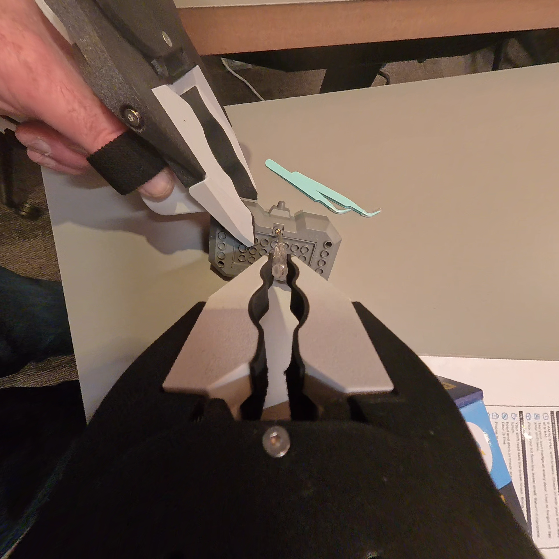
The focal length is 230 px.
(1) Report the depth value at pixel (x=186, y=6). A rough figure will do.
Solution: 0.16 metres
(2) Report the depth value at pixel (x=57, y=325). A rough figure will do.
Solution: 0.37 metres
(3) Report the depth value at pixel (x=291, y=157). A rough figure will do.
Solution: 0.25 metres
